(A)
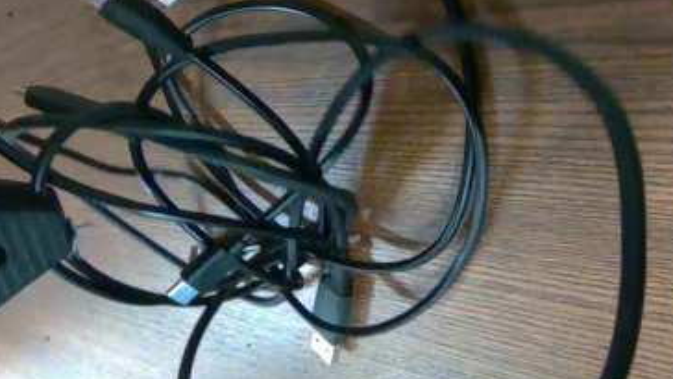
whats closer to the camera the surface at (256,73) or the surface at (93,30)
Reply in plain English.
Checking the surface at (256,73) against the surface at (93,30), the one with less depth is the surface at (256,73).

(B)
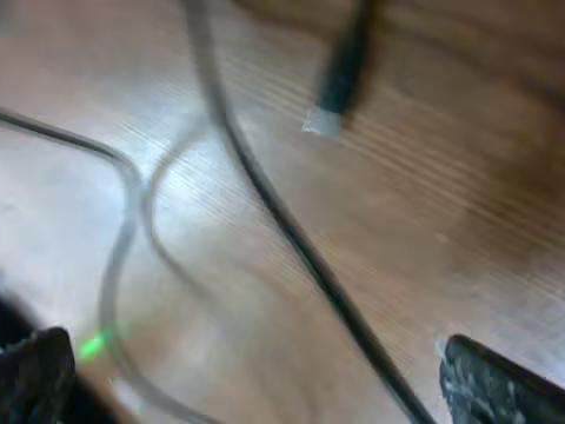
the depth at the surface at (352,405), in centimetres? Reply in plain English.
From the viewpoint of this photo, the surface at (352,405) is 15.3 centimetres away.

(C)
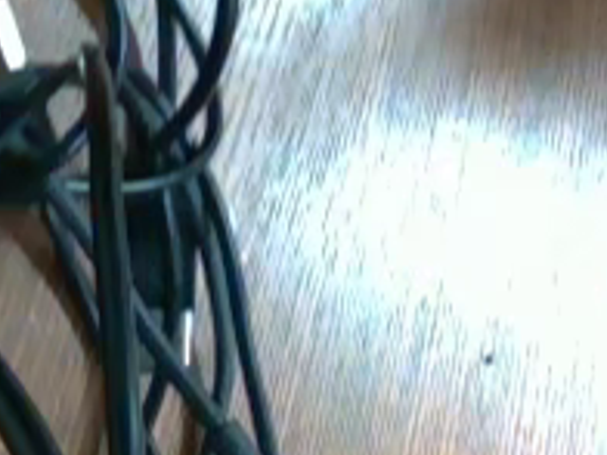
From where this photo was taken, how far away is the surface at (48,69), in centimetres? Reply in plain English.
In this image, the depth of the surface at (48,69) is roughly 19.2 centimetres.

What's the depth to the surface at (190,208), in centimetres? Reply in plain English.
Looking through the camera, the surface at (190,208) is about 21.0 centimetres away.

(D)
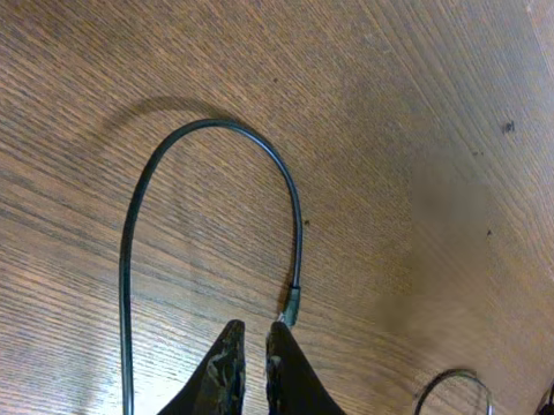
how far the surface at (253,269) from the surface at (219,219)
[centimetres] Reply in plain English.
The estimated distance from the surface at (219,219) to the surface at (253,269) is 3.3 centimetres.

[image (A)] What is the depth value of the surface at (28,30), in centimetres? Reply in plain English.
The surface at (28,30) is at a depth of 30.8 centimetres.

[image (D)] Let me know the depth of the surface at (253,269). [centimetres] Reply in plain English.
The photo places the surface at (253,269) at a depth of 18.5 centimetres.

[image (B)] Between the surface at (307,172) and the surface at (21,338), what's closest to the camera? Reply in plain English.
Of the surface at (307,172) and the surface at (21,338), the lower depth value goes to the surface at (307,172).

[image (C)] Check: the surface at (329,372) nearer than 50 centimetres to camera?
Yes.

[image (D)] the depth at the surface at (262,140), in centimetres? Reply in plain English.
Measured from the camera, the surface at (262,140) is 17.1 centimetres away.

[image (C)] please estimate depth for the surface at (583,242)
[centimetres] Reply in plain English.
Along the camera's viewing axis, the surface at (583,242) is 28.0 centimetres out.

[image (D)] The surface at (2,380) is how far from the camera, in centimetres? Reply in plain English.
The surface at (2,380) lies at roughly 13.5 centimetres from the camera.

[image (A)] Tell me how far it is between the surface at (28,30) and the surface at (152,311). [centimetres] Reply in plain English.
The distance of the surface at (28,30) from the surface at (152,311) is about 15.5 centimetres.

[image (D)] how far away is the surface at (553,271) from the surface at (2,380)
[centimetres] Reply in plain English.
The straight-line distance between the surface at (2,380) and the surface at (553,271) is 45.5 centimetres.

